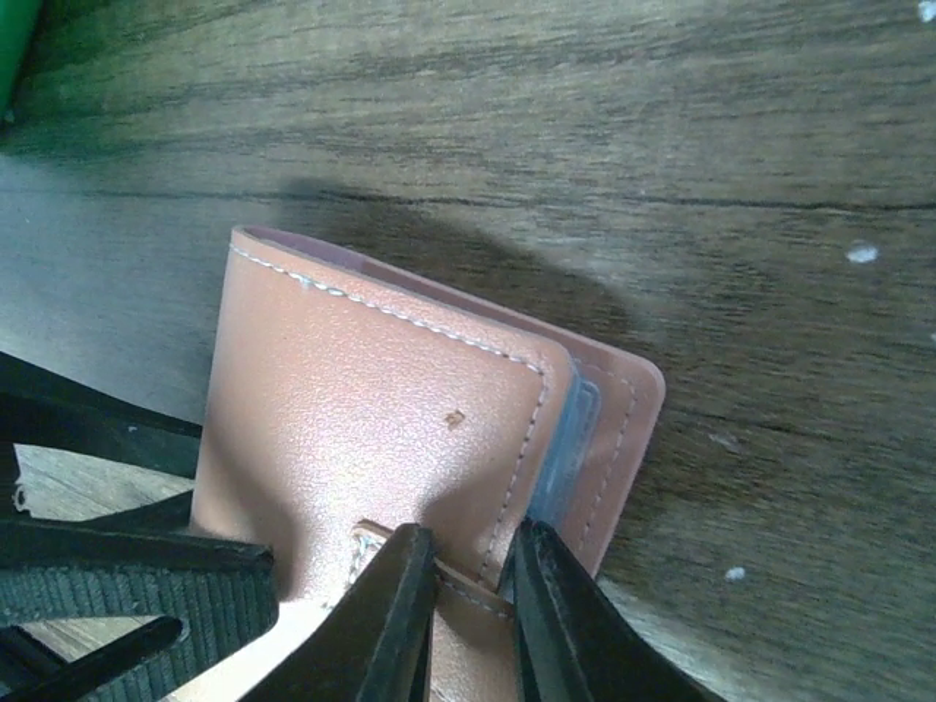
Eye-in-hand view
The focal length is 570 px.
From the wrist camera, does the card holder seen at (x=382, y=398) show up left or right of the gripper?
I'd say left.
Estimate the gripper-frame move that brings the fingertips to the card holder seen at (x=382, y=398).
You'd move 0.015 m to the left, 0.026 m up and 0.008 m forward.
